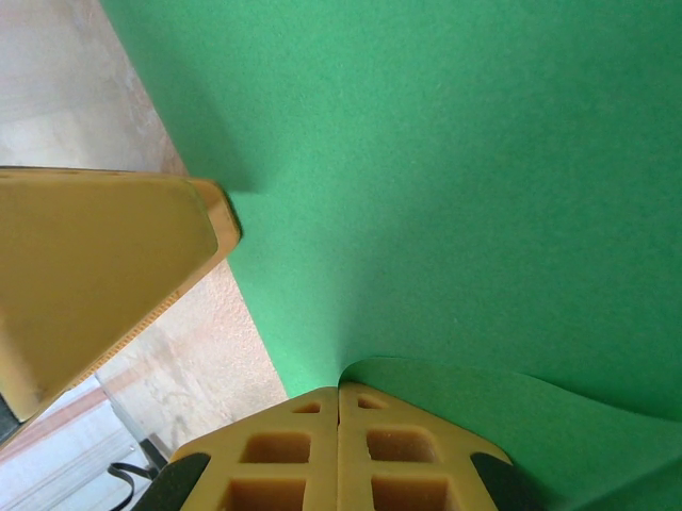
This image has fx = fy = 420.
Query: Is the separation between the spot at (172, 300) and the camera under 20 centimetres?
Result: yes
Query: Estimate how far from the lens the spot at (78, 76) is. [cm]
Result: 12.9 centimetres
Query: What's the distance between the spot at (391, 395) and the spot at (338, 313)? [cm]
Result: 1.9 centimetres
Query: I'd like the distance from the camera to the spot at (338, 313). [cm]
Result: 8.2 centimetres
Query: depth of the spot at (391, 395)
[cm]
Result: 8.1 centimetres
